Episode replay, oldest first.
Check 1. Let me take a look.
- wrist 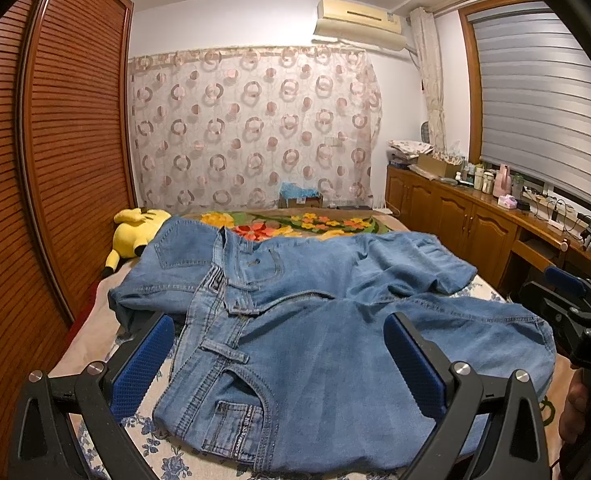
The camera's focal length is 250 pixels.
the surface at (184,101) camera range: 1.7 metres.
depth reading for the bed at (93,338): 0.5 metres.
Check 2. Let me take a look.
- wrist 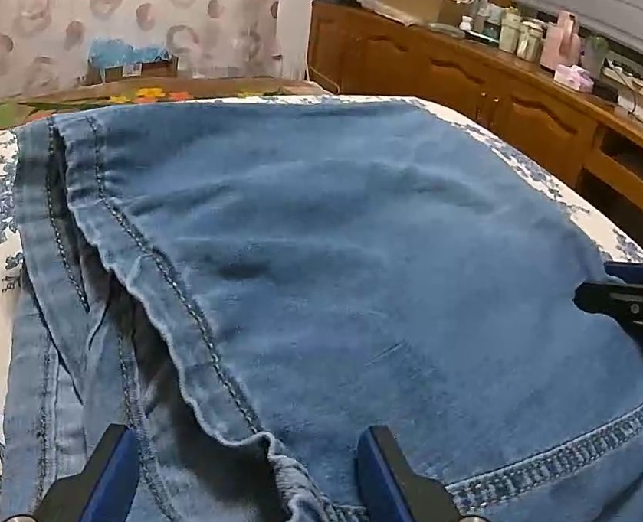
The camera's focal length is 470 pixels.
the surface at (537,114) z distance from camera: 1.3 metres.
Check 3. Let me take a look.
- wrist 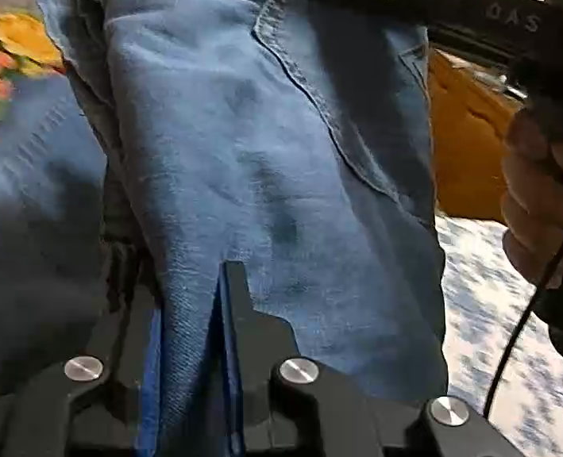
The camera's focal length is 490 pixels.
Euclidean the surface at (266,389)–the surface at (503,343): 0.5 metres.
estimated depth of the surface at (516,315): 0.5 metres.
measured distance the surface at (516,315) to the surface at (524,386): 0.1 metres.
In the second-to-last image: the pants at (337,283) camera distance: 0.2 metres.
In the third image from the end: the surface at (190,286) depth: 0.3 metres.
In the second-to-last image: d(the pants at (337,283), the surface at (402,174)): 0.1 metres.
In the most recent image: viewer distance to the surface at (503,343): 0.5 metres.
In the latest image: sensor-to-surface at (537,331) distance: 0.5 metres.
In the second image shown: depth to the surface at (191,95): 1.2 metres.
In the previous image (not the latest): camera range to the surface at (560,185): 0.4 metres.
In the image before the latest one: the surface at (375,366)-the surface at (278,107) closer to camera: The surface at (375,366).
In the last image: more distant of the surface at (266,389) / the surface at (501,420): The surface at (501,420).
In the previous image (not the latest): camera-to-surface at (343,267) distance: 0.2 metres.
